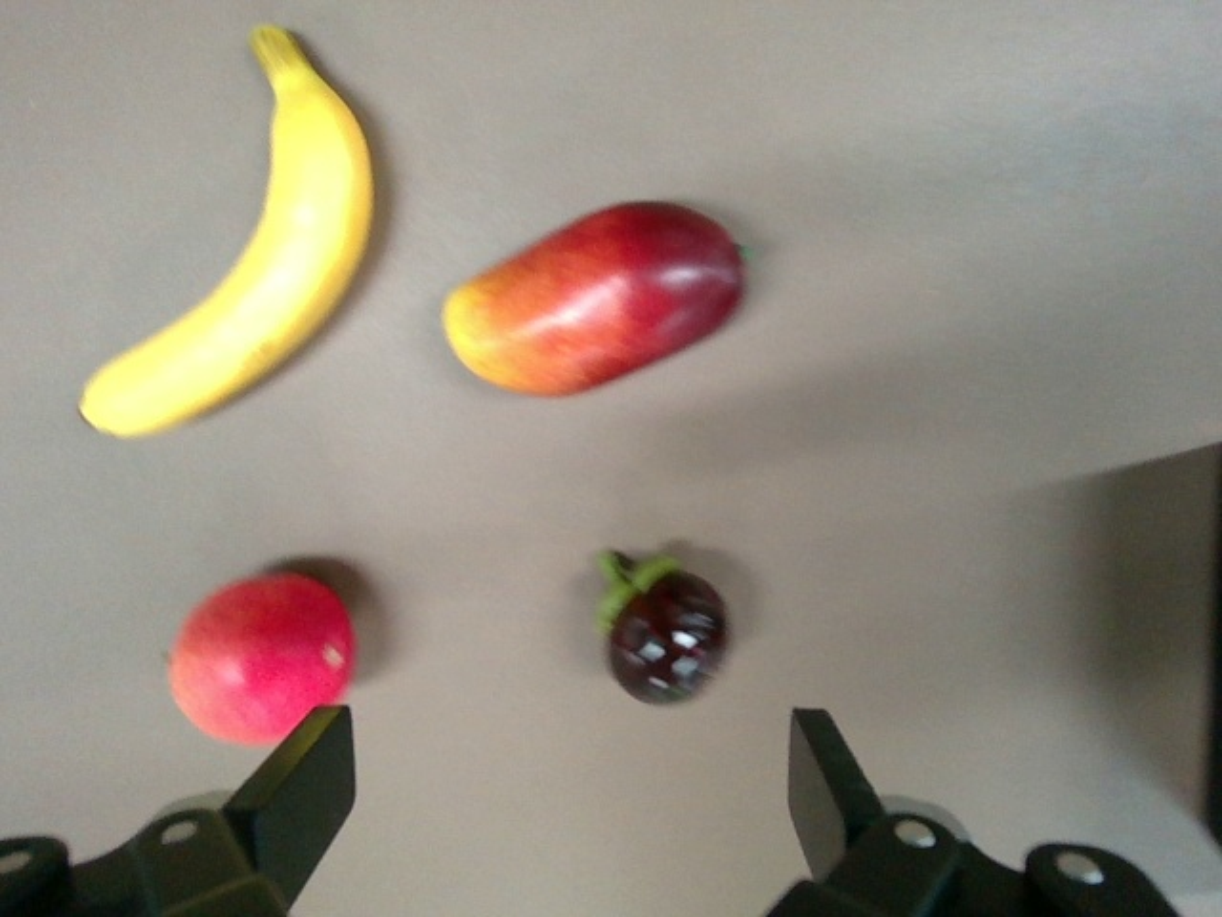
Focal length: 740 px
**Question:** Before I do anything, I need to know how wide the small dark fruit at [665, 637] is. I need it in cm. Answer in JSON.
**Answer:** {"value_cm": 5.6}

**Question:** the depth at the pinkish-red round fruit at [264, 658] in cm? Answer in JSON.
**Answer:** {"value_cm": 31.6}

